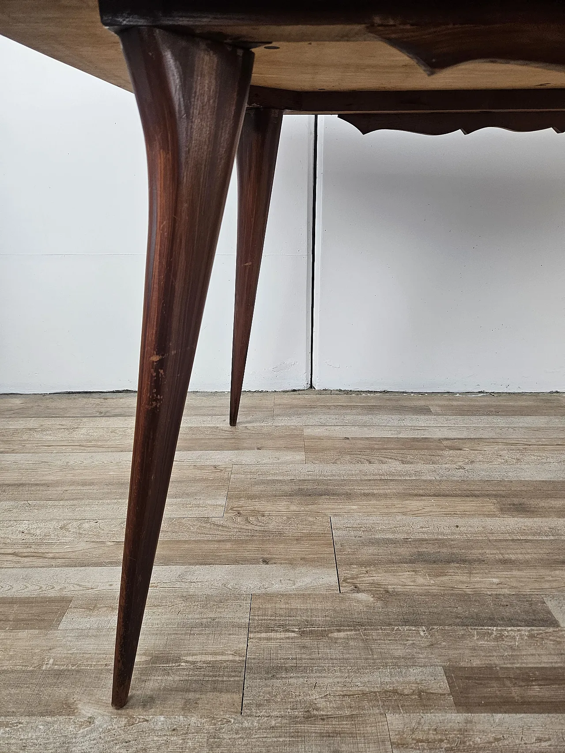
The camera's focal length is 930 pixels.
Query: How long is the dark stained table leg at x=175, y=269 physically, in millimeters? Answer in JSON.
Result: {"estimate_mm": 670}
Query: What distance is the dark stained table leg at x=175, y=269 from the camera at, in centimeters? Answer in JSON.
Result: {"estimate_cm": 92.9}
